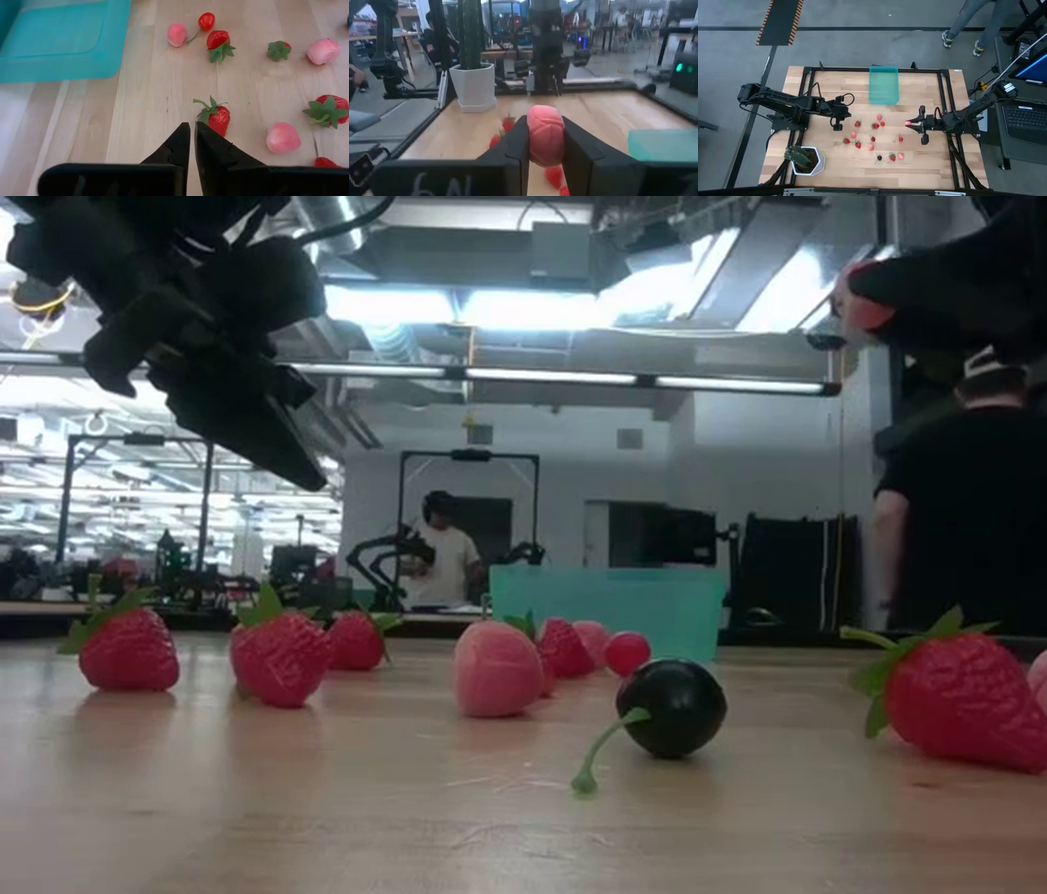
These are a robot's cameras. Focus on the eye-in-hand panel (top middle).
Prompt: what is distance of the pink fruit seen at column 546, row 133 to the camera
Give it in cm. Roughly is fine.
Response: 9 cm.

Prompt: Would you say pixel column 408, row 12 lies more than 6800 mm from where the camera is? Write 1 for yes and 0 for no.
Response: 0

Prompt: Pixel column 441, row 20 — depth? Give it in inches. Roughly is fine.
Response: 24 in.

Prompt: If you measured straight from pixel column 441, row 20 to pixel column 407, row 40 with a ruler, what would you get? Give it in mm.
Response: 5018 mm.

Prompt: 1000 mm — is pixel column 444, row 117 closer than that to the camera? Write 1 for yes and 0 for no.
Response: 1

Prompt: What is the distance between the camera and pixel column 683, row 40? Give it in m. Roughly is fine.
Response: 3.15 m.

